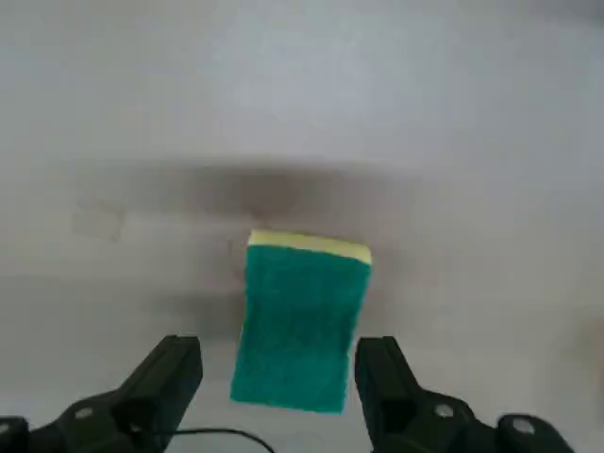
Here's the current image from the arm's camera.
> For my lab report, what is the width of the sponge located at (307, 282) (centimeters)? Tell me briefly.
The sponge located at (307, 282): about 5.9 cm.
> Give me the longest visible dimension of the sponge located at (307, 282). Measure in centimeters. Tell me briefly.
10.1 cm, roughly.
